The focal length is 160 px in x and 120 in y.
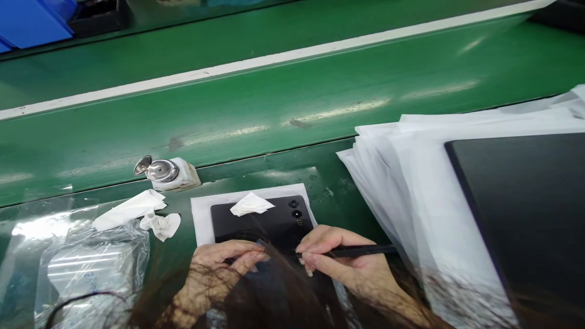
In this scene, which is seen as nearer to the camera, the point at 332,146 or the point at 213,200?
the point at 213,200

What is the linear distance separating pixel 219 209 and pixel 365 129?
0.952 feet

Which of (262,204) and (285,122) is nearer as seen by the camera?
(262,204)

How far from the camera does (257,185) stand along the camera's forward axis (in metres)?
0.297

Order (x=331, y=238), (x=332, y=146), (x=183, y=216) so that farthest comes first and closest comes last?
(x=332, y=146) > (x=183, y=216) > (x=331, y=238)

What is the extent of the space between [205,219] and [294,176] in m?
0.184

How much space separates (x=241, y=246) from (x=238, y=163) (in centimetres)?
16.9

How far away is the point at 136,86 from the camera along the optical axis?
289mm

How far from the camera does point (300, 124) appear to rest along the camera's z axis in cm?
36.7

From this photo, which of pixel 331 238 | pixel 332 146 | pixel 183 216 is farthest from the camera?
pixel 332 146

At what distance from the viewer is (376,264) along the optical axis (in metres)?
0.229

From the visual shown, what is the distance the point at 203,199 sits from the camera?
0.254 meters

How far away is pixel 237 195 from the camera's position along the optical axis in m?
0.272

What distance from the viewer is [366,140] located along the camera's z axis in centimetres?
31.4

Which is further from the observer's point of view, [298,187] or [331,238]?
[298,187]

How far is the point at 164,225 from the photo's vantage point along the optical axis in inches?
8.71

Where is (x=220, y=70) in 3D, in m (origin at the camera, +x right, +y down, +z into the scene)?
(-0.169, -0.312, 0.364)

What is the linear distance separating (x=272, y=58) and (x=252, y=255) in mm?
544

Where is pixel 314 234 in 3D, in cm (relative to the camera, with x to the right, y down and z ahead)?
(2.3, 11.4, 23.3)

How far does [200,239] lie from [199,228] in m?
0.023

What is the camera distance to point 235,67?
0.378 meters

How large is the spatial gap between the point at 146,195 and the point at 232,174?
0.547 feet

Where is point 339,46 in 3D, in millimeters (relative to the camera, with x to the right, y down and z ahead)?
(110, -396, 472)
